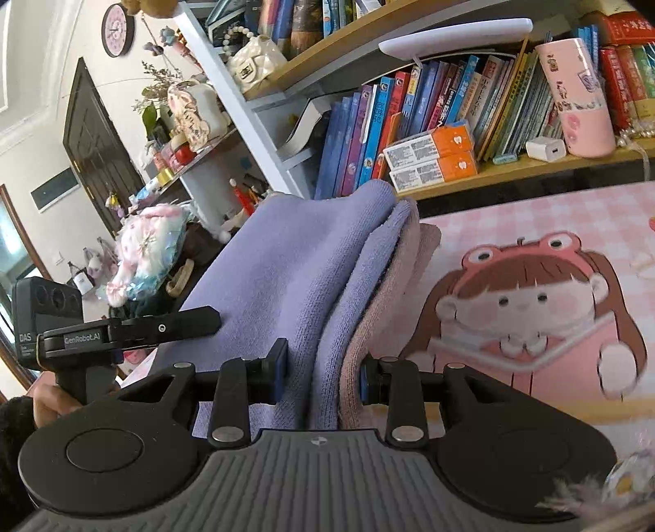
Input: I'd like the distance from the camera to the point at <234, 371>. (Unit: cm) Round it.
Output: The camera is separated from the point at <234, 371> by 8 cm.
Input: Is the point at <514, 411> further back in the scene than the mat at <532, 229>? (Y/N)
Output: N.
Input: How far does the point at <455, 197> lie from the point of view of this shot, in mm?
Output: The distance between the lens and the point at <455, 197> is 458 mm.
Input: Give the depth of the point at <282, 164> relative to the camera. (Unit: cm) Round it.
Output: The point at <282, 164> sits 57 cm from the camera.
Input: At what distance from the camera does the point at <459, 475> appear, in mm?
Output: The distance from the camera to the point at <459, 475> is 41 mm.
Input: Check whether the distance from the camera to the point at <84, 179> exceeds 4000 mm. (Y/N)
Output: N.
